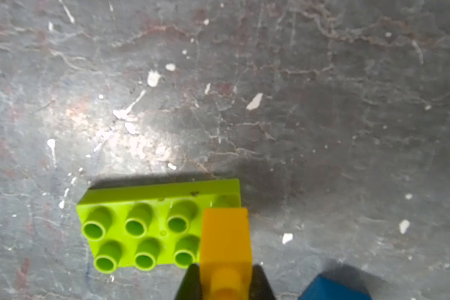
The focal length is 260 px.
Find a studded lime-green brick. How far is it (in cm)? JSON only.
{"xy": [142, 222], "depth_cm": 9.9}
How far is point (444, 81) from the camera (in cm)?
9.1
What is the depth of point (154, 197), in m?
0.10
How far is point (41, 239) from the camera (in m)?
0.12
